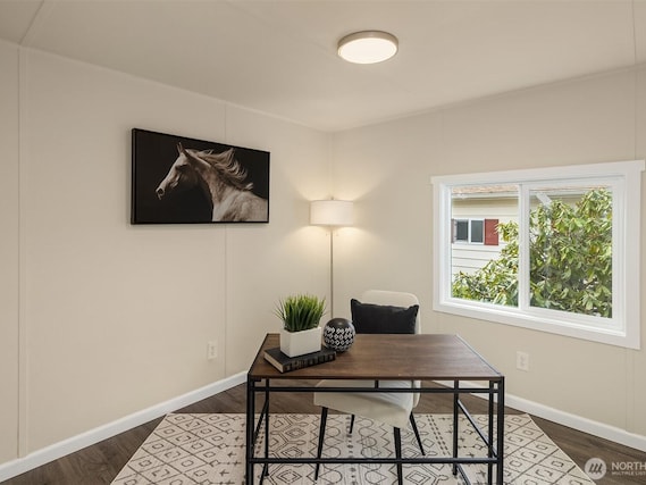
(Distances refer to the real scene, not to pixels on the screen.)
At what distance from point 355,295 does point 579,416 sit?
210cm

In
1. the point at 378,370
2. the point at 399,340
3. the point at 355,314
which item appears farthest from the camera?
the point at 355,314

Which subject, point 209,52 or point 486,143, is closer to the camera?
point 209,52

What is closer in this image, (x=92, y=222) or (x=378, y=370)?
(x=378, y=370)

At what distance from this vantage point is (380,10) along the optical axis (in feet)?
5.90

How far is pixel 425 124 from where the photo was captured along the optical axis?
3.44 meters

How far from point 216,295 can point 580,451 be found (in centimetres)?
276

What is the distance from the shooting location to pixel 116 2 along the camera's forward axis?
1763mm

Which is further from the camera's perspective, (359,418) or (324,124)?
(324,124)

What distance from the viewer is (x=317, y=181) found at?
408 cm

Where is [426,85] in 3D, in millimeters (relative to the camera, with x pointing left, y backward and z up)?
(-755, -2805, 1144)

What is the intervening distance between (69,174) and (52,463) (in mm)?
1728

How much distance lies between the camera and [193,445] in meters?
2.46

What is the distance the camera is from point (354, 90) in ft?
9.54

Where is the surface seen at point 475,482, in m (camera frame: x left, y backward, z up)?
(-0.83, -2.09, -1.30)

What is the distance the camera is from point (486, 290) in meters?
3.28

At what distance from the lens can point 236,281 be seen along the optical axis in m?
3.36

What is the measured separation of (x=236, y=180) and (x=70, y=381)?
1831 millimetres

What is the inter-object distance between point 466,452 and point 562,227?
1.73 metres

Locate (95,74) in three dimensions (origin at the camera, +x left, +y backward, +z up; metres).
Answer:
(1.45, -2.47, 1.07)

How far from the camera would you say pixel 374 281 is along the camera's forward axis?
153 inches

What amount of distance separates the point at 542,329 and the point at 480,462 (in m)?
1.48

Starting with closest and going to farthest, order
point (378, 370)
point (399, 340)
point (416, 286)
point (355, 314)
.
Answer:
point (378, 370) < point (399, 340) < point (355, 314) < point (416, 286)
